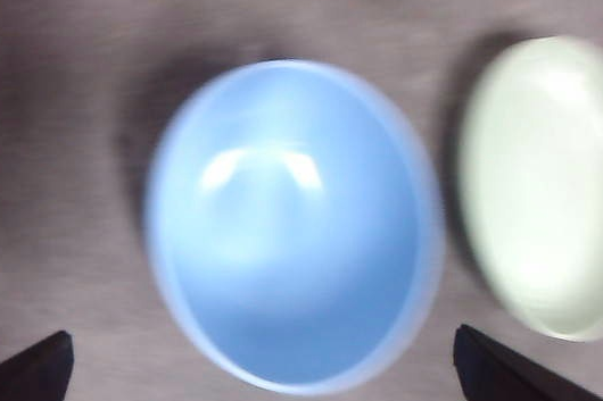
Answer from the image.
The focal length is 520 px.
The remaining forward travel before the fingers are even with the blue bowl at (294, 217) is 144 millimeters.
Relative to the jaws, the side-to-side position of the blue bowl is 14 millimeters right.
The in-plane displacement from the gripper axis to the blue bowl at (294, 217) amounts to 14 millimeters right and 21 millimeters down.
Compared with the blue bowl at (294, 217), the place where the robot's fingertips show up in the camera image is lower.
